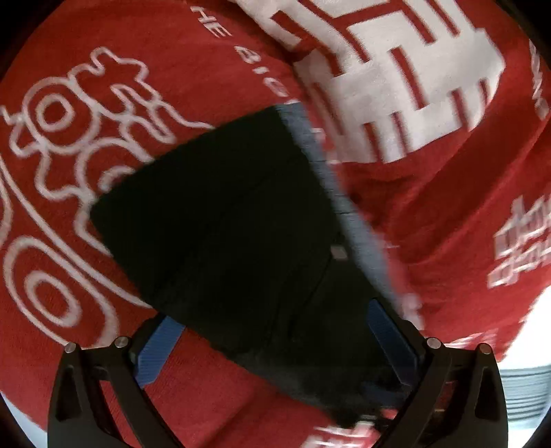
Input: Depth reading at the spot at (444, 299)? [inches] Digits only.
Output: 16.4
Input: Locate the red blanket with one point.
Output: (430, 214)
